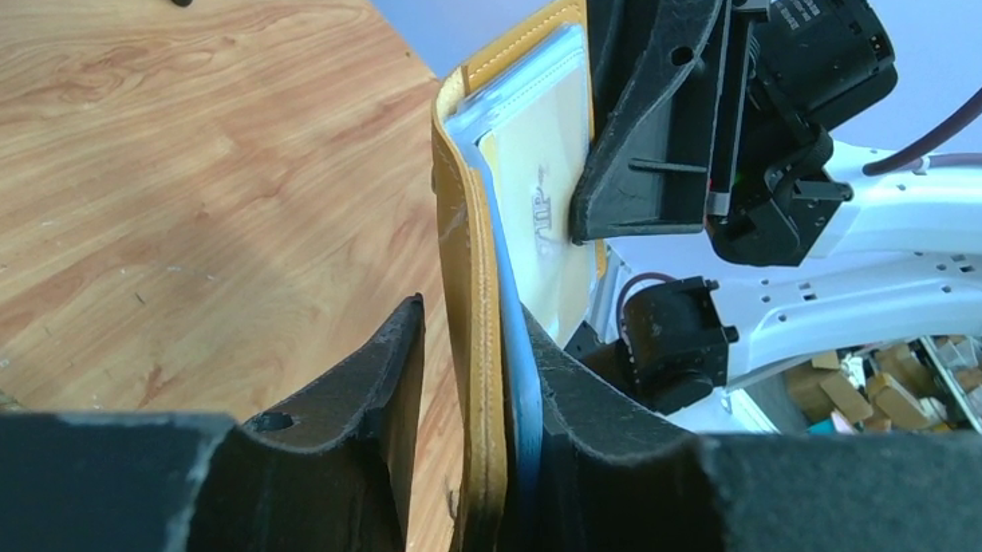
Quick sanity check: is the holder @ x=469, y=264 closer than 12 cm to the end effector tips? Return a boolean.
True

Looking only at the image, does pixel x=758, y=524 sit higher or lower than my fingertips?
Lower

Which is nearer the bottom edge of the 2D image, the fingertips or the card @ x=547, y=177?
The fingertips

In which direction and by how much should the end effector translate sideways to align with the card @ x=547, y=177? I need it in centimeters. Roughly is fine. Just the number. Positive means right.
2

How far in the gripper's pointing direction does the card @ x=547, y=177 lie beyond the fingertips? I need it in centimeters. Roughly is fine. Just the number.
3

